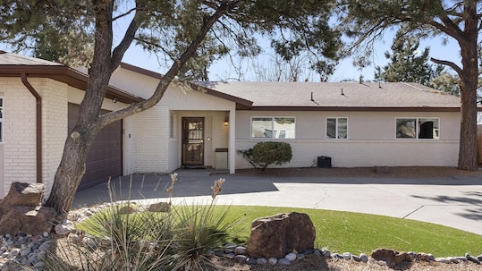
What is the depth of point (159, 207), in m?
5.211
